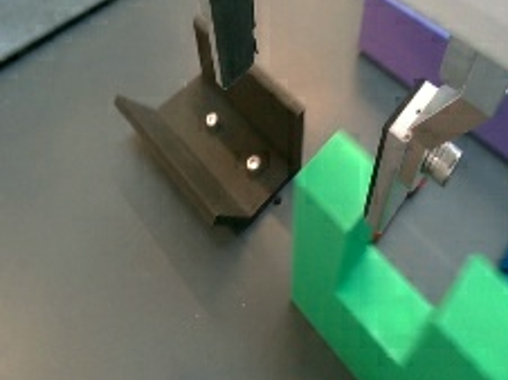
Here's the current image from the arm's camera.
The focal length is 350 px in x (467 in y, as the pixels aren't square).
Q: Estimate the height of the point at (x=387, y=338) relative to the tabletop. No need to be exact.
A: 53 millimeters
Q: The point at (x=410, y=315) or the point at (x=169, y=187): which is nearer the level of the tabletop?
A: The point at (x=169, y=187)
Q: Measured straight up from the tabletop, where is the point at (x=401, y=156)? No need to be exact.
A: 134 millimeters
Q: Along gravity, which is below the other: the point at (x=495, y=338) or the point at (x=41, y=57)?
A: The point at (x=41, y=57)
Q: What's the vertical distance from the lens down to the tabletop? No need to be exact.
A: 220 millimeters
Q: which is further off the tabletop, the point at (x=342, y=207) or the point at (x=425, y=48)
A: The point at (x=342, y=207)
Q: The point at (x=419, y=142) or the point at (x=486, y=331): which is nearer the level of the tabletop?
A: The point at (x=486, y=331)
